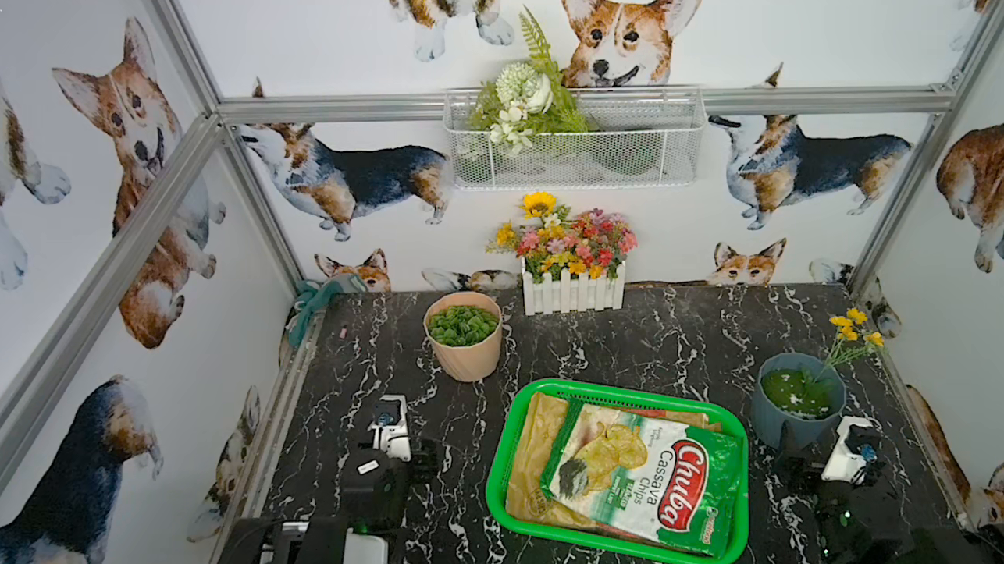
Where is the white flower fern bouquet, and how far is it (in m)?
(525, 101), 0.798 m
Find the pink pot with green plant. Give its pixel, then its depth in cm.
(464, 329), 101.9 cm
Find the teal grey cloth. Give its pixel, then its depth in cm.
(324, 317), 121.2 cm
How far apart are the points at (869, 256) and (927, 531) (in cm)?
82.2
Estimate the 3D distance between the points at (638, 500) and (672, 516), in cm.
5.3
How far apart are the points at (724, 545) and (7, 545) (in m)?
0.80
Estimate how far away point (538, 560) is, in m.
0.88
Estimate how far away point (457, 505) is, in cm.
93.6
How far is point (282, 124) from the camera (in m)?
0.98
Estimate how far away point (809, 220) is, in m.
1.15
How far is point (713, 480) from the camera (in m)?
0.85
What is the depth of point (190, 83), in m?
0.88
